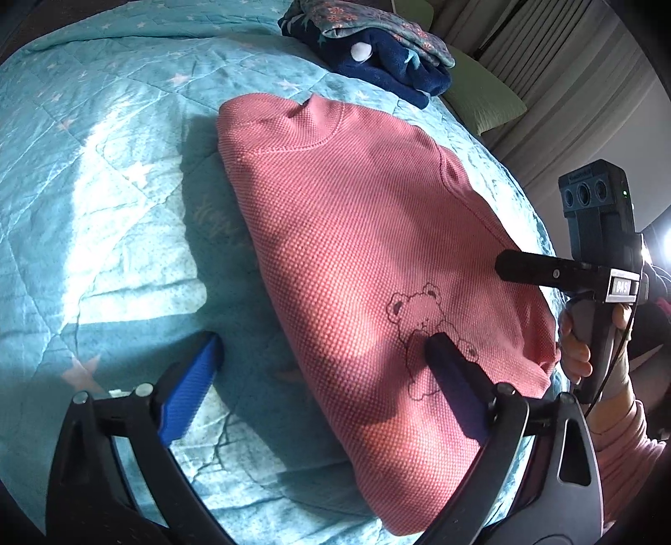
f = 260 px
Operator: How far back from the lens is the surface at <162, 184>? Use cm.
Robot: 11.8
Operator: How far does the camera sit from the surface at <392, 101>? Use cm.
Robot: 28.7
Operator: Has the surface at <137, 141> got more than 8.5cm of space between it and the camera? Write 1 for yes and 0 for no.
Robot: 1
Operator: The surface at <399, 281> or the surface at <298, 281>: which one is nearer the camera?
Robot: surface at <298, 281>
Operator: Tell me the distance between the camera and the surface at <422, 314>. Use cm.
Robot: 11.4
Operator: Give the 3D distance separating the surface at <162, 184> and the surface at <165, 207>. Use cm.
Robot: 1.8
